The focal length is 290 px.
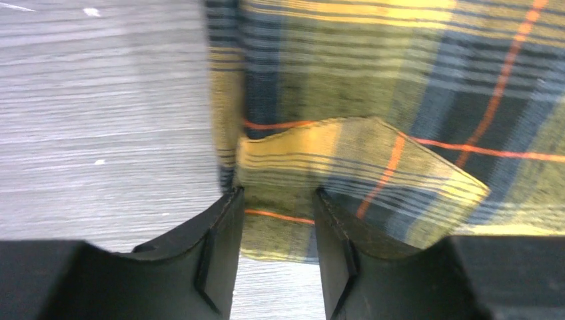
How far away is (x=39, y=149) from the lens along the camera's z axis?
14.6 centimetres

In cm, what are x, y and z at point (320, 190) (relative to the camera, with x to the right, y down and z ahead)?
(1.9, 1.4, 14.4)

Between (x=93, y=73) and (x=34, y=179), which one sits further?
(x=34, y=179)

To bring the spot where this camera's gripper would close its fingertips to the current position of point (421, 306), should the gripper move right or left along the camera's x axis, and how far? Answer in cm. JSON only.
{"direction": "right", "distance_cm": 2.4}

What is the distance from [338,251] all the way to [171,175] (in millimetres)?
105

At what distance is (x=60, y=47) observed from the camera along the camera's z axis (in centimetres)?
12.2

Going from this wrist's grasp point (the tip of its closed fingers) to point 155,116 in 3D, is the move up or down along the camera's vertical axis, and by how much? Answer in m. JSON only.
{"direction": "up", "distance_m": 0.040}

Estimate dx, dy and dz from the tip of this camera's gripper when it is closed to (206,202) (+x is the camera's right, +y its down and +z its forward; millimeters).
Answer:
(-42, 6, 19)

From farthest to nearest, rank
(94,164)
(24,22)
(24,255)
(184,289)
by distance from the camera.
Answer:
(94,164) → (24,22) → (184,289) → (24,255)

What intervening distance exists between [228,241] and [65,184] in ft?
0.361

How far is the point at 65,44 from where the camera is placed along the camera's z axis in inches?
4.78

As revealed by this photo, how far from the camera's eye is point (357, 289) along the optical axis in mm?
68

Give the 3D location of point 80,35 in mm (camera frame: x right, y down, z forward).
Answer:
(-85, -53, 120)

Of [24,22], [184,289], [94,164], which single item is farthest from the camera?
[94,164]

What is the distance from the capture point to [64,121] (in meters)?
0.139

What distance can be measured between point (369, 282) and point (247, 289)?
0.174 meters

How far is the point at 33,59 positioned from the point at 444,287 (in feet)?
0.550

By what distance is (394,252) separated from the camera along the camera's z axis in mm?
69

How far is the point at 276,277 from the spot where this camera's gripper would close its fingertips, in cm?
8.7

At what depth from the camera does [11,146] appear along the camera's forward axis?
14.5 centimetres

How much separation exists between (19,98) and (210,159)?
3.59 inches

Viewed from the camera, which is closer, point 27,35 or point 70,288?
point 70,288

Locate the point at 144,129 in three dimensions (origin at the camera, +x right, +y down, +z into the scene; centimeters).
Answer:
(-6.9, -1.6, 14.3)

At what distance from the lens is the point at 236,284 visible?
0.687 ft

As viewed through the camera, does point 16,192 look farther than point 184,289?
Yes

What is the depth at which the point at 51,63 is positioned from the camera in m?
0.125

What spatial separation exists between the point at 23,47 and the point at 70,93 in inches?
0.92
